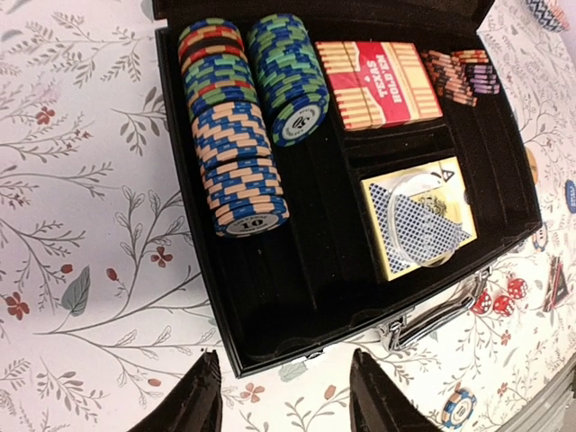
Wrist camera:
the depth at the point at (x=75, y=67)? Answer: about 16.4 cm
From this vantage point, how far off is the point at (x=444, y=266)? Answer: about 18.5 cm
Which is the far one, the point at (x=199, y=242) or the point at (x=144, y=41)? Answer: the point at (x=144, y=41)
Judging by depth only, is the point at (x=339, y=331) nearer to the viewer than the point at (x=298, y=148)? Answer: yes
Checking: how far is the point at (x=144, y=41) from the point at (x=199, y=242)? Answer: about 15.1 cm
